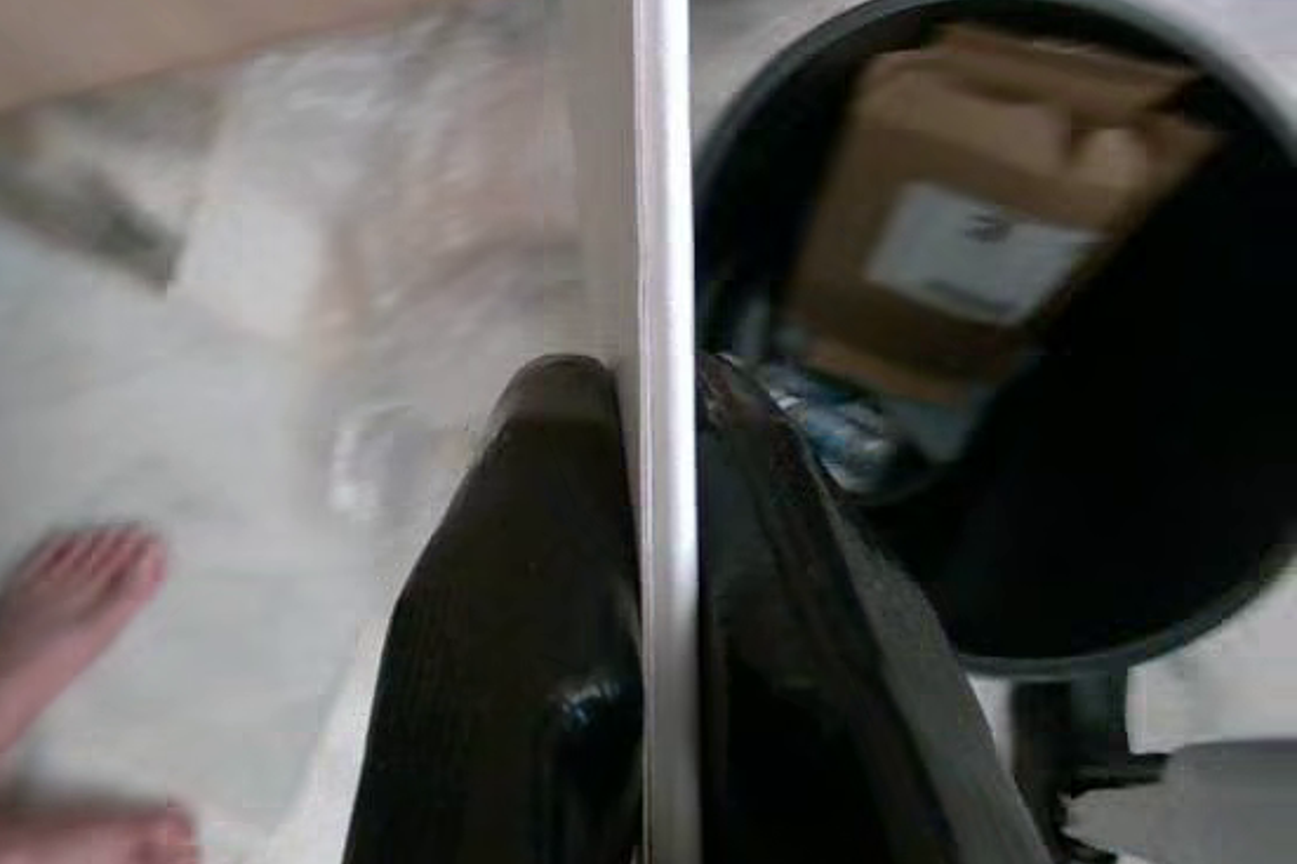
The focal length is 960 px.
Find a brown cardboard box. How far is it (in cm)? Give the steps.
Pixel: (1001, 158)
Opposite edges: (836, 164), (1109, 255)
Size in the image = sqrt((1109 - 836)^2 + (255 - 164)^2) = 288 px
Actual size: about 14.5 cm
Distance = focal length * actual size / size in the image = 960 * 14.5 / 288 = 48.3 cm
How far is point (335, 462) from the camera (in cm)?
68.5
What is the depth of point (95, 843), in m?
0.63
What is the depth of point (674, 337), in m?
0.07
